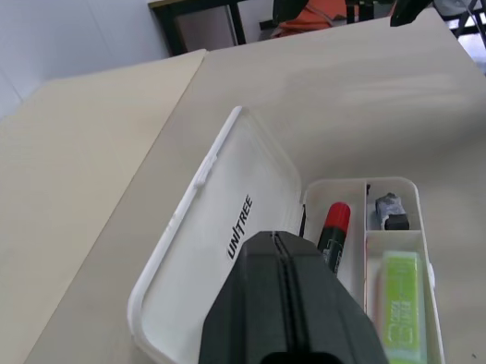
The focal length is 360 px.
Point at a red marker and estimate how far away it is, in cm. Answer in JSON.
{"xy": [334, 232], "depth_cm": 24.0}
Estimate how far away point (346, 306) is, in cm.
6.6
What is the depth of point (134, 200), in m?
0.385
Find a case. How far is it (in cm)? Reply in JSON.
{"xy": [246, 170], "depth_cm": 22.6}
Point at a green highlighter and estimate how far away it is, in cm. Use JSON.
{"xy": [402, 322], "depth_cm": 18.9}
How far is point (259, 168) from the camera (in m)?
0.242
